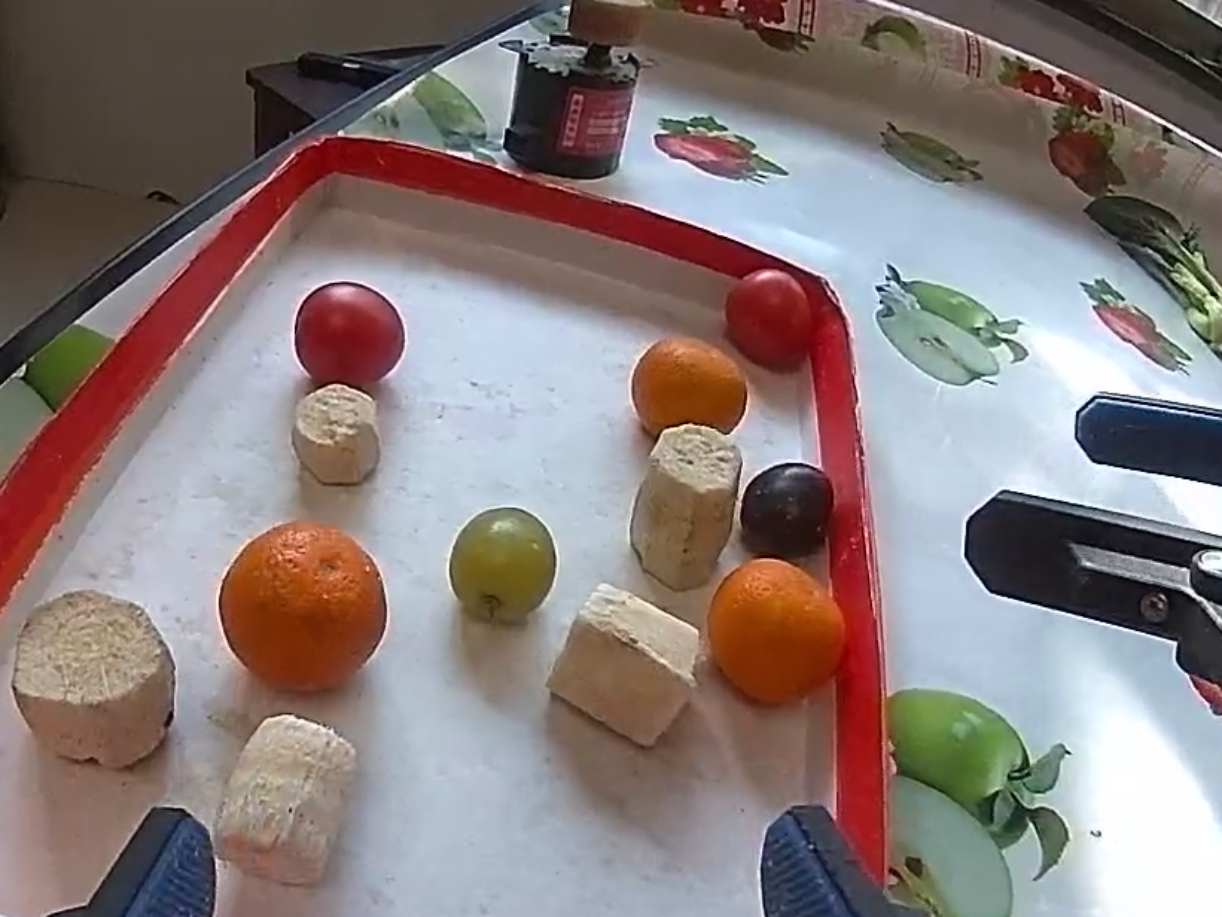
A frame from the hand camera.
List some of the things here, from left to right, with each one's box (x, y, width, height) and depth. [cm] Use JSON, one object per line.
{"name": "beige cylindrical block", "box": [12, 590, 162, 178], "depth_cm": 16.7}
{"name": "beige cylindrical block", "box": [213, 715, 144, 171], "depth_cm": 16.3}
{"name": "orange fruit", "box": [219, 521, 168, 170], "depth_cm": 19.0}
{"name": "beige cylindrical block", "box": [292, 384, 88, 101], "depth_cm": 23.6}
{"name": "red cherry tomato", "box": [293, 281, 112, 106], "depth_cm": 25.5}
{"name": "green grape", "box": [450, 508, 107, 114], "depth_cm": 21.5}
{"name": "beige cylindrical block", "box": [548, 584, 153, 163], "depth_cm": 19.6}
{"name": "orange fruit", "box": [631, 336, 116, 100], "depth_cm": 26.3}
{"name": "beige cylindrical block", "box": [631, 424, 112, 167], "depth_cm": 22.4}
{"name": "orange fruit", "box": [706, 558, 141, 146], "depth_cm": 20.6}
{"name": "red cherry tomato", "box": [725, 268, 88, 103], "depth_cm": 30.8}
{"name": "dark purple grape", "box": [740, 463, 94, 97], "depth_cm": 24.6}

